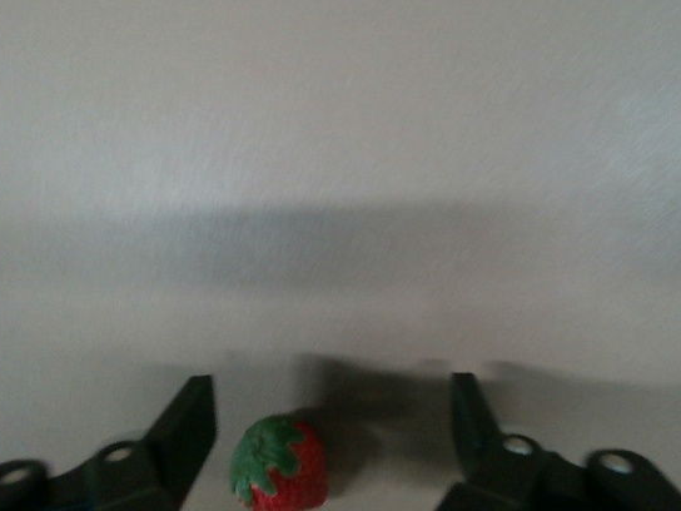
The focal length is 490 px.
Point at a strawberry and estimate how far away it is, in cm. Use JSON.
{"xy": [279, 457], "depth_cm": 15.2}
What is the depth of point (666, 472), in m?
0.14
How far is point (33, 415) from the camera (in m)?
0.21
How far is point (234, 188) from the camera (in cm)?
18.2
